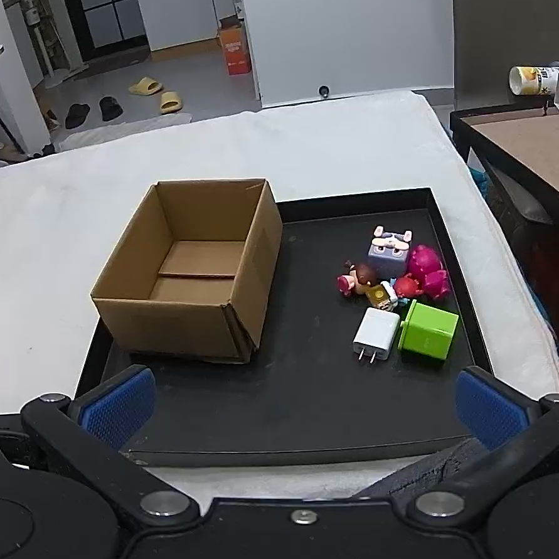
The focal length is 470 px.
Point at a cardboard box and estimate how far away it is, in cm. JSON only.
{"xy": [184, 282], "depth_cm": 55.9}
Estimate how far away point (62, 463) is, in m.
0.065
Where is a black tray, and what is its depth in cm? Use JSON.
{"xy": [306, 401], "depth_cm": 43.4}
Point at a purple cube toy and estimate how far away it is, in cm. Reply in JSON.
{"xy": [389, 248], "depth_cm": 52.0}
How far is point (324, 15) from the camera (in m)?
1.621
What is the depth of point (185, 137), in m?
0.897
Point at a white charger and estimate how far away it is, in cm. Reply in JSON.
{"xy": [379, 325], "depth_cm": 46.9}
